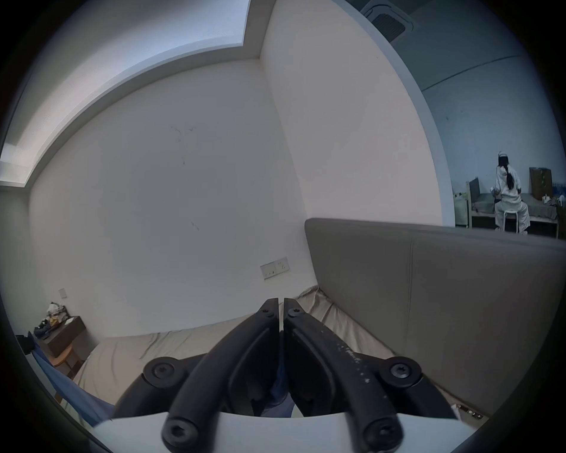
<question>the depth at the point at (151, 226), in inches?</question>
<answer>33.1 in.</answer>
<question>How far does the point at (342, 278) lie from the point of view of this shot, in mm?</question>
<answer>726 mm.</answer>
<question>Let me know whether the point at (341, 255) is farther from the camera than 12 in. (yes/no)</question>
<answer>Yes.</answer>
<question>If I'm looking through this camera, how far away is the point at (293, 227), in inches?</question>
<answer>41.9 in.</answer>
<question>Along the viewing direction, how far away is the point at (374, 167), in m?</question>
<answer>0.456 m.</answer>
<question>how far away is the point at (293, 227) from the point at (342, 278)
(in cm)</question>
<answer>46.1 cm.</answer>
